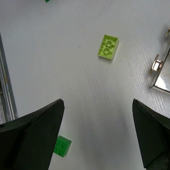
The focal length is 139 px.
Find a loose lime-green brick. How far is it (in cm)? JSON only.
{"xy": [108, 46], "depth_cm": 29.2}
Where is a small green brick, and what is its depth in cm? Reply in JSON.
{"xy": [62, 146], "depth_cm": 29.7}
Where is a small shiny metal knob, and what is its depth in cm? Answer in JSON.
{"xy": [156, 65], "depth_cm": 25.4}
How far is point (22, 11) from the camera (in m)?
0.372
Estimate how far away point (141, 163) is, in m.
0.278
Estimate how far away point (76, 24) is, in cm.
33.4
